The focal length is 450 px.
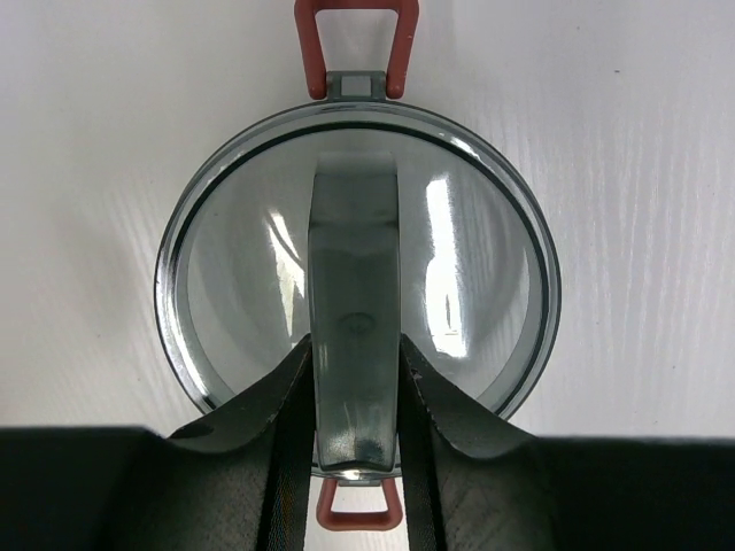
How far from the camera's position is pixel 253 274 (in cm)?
16.8

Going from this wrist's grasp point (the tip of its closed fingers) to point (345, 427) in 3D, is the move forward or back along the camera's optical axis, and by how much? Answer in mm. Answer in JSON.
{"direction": "back", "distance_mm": 33}

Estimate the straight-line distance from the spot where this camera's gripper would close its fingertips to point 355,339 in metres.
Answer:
0.04

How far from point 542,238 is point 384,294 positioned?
82 mm

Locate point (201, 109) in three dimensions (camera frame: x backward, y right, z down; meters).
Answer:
(-0.168, -0.062, -0.064)

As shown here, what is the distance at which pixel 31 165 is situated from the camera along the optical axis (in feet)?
0.58

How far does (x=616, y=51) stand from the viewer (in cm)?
15.8

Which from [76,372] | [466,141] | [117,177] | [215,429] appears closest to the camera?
[215,429]

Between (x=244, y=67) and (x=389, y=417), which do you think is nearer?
(x=389, y=417)

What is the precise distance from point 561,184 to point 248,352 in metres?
0.14

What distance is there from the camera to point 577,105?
0.537 feet

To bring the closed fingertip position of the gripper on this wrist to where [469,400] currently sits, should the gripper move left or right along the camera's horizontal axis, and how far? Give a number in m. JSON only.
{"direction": "right", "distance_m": 0.025}

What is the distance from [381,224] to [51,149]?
0.15m

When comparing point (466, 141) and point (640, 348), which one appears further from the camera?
point (640, 348)

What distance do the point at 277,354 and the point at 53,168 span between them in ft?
0.38

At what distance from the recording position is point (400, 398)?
116 mm

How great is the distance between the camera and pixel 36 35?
161mm

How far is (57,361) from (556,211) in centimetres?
23.0

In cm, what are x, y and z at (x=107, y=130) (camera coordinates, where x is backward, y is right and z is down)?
(-17.1, -10.0, -5.7)

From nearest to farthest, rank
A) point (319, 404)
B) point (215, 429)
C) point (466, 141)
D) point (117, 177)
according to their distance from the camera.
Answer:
1. point (215, 429)
2. point (319, 404)
3. point (466, 141)
4. point (117, 177)

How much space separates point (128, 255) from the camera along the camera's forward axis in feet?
0.62

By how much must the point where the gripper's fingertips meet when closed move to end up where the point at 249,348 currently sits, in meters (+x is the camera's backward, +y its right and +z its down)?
(-0.025, -0.042, 0.007)

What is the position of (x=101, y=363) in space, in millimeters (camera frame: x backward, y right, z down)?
(-207, -123, 39)

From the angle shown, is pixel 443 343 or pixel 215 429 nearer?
pixel 215 429

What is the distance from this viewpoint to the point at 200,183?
152 millimetres

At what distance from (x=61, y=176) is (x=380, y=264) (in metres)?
0.15

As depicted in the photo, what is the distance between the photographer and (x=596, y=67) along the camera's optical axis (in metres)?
0.16
